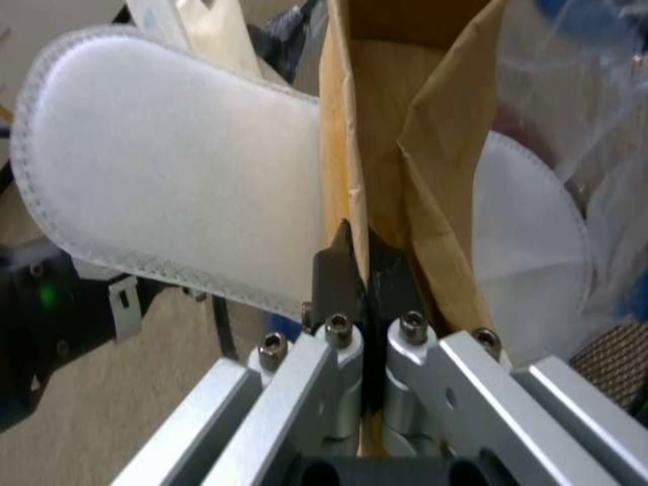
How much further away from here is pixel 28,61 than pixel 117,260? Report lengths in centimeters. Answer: 130 cm.
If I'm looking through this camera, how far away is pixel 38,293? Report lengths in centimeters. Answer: 14 cm.
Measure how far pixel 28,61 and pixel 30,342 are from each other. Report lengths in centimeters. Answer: 187 cm.
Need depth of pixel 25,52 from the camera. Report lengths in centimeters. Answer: 148 cm.
